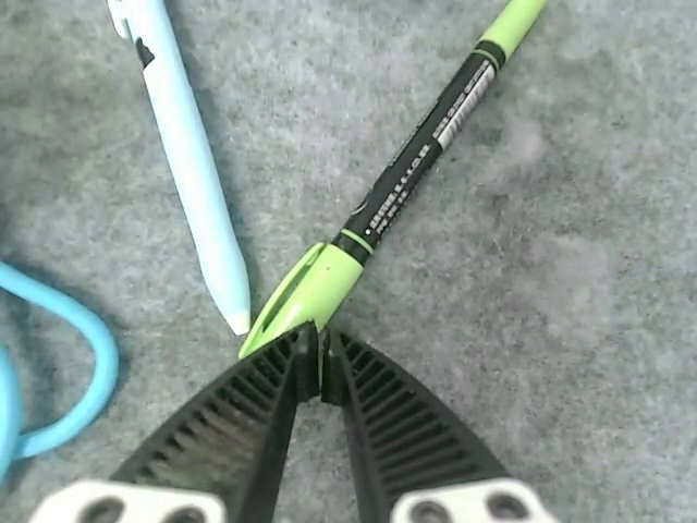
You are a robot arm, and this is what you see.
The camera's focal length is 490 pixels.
the green marker near (425, 163) further than 200mm from cam
=> no
delta depth the point at (112, 129) vs the point at (161, 471)?
=> By about 54mm.
Given the point at (249, 466) and the point at (578, 307), return the one closer to the camera.
=> The point at (249, 466) sits closer.
